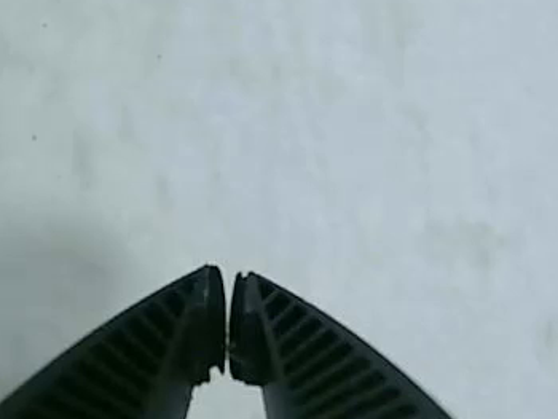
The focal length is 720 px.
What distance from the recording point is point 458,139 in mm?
219

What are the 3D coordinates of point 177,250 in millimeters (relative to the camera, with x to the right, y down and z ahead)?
(-25, 10, 178)

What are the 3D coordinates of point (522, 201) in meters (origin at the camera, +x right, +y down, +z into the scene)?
(0.076, -0.003, 0.227)

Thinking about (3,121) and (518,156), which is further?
(518,156)

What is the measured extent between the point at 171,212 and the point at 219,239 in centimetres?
1.4

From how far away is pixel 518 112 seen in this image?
0.751 feet

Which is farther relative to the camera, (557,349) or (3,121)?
(557,349)

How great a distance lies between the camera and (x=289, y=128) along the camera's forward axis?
0.195 m

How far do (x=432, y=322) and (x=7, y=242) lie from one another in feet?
0.391

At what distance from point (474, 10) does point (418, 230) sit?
7.3 centimetres

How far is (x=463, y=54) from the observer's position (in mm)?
222

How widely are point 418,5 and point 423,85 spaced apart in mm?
25

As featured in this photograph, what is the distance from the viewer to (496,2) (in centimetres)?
22.9

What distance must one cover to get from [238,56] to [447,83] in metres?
0.068

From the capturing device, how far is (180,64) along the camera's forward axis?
0.601 ft

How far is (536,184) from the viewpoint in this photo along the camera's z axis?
230mm

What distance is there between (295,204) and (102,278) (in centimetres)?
5.5

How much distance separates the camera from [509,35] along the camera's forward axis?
23.0 centimetres

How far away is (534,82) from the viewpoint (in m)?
0.233

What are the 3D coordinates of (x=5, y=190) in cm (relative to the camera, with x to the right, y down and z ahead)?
(-6.2, -0.4, 16.4)
